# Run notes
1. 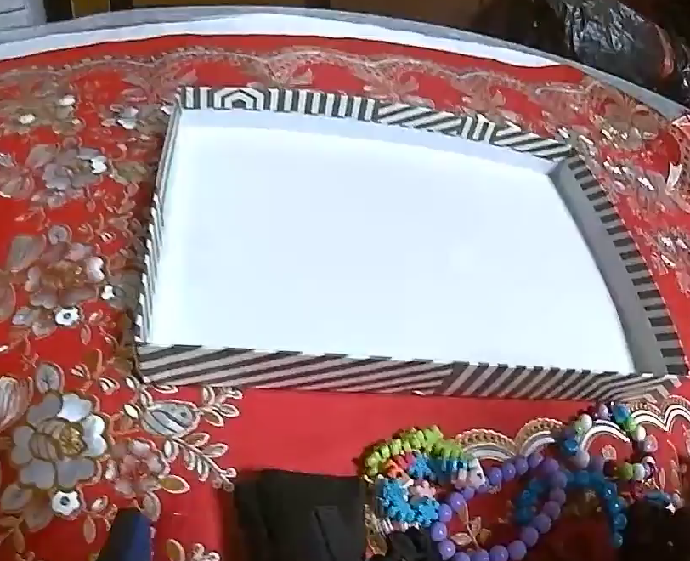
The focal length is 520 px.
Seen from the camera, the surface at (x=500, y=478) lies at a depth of 24.0 cm.
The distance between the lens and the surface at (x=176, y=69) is 44.5 cm.
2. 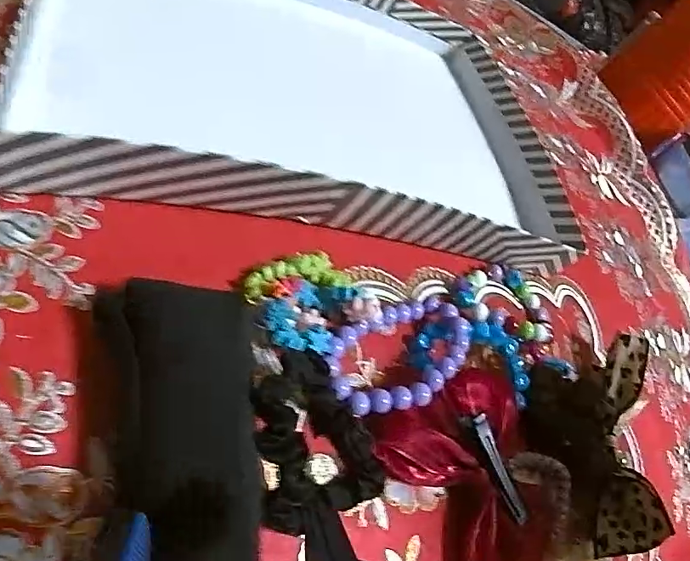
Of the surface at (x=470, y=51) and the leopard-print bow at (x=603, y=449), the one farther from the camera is the surface at (x=470, y=51).
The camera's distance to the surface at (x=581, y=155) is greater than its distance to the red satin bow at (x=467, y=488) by 29.3 cm.
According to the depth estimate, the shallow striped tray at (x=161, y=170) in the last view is 19.2 cm from the camera.
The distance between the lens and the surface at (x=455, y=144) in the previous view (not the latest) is 42.0 cm.
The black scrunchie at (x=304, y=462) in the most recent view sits 16.7 cm from the camera.
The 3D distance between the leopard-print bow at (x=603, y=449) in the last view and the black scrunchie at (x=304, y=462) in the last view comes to 19.5 cm.
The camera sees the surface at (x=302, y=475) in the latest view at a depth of 16.6 cm.
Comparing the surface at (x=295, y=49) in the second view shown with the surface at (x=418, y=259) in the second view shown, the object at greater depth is the surface at (x=295, y=49) in the second view shown.
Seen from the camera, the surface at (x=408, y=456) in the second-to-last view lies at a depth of 23.4 cm.
